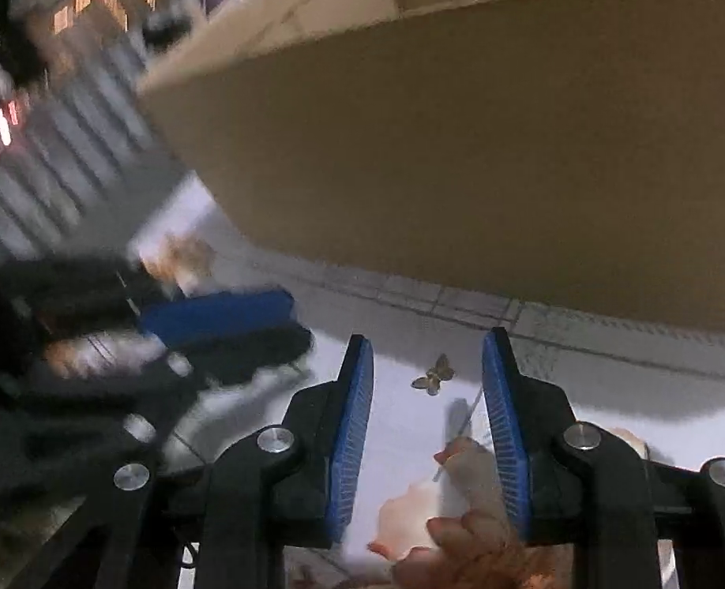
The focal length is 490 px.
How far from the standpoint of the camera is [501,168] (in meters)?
0.117

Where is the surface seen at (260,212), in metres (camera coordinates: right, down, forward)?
(-0.049, -0.038, 0.226)

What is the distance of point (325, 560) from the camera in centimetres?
14.3

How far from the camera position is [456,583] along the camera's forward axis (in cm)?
11.9

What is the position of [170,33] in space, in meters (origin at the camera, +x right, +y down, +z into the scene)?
(-0.831, -1.033, 1.686)

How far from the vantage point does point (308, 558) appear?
0.146 m

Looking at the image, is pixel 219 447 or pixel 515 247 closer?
pixel 515 247

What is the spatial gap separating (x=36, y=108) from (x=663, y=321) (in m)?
2.662

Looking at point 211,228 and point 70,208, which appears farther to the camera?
point 70,208

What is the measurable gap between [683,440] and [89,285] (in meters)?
0.204

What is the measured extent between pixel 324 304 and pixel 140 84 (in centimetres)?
13.4

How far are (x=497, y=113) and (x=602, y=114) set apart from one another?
0.025m

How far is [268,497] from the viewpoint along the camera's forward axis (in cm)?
7.4

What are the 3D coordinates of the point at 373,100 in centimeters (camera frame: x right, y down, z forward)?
(0.2, -5.0, 11.9)

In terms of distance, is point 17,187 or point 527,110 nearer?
point 527,110

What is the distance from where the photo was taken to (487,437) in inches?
5.68

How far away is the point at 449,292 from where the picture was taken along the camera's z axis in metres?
0.186

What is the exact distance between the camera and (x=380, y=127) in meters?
0.128

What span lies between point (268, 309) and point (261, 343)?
25 mm

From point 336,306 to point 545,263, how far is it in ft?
0.324

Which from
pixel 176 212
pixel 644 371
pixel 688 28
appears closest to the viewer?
pixel 688 28

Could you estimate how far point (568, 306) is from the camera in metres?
0.155

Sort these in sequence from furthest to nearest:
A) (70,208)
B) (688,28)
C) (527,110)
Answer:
1. (70,208)
2. (527,110)
3. (688,28)
